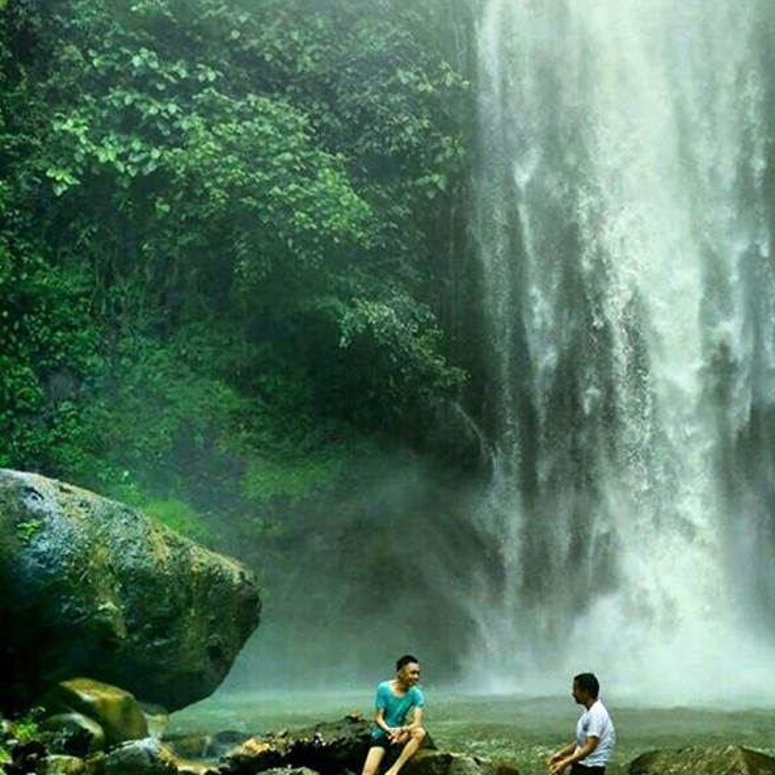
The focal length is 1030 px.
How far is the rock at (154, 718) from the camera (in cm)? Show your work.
Edge pixels: (150, 703), (159, 738)
True span ≈ 33.1 cm
Apparent span = sqrt((159 - 150)^2 + (738 - 703)^2) = 36 px
Distance = focal length * true span / apparent span = 1030 * 33.1 / 36 = 947.0 cm
